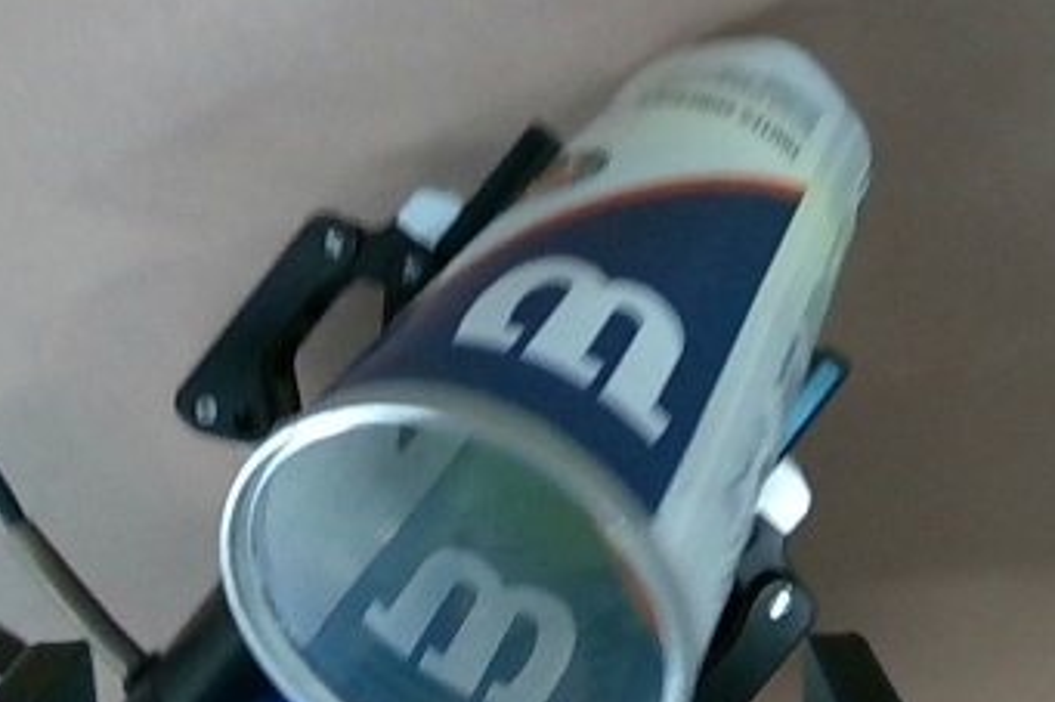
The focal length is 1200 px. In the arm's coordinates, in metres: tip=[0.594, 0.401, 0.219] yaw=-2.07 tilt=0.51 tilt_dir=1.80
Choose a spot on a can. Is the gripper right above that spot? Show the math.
Can: pixel (477, 555)
Going straight down, the gripper lands at: (775, 125)
Offset right in the image ≈ -0.013 m
Offset up in the image ≈ -0.017 m
Image right, in the arm's axes = (cos(yaw), sin(yaw)) = (cos(-2.07), sin(-2.07)) = (-0.479, -0.878)
Image up, in the arm's axes = (-sin(yaw), cos(yaw)) = (0.878, -0.479)
Move = offset right × image right + offset up × image up = -0.013 × (-0.479, -0.878) + (-0.017) × (0.878, -0.479) = (-0.009, 0.020) m
New position = tip + move = (0.594, 0.401) + (-0.009, 0.020) = (0.585, 0.421) m
Distance to move = √((-0.009)² + 0.020²) = 0.022 m
Lined up (within 0.02 m)? 0.022 ≥ 0.02, so no
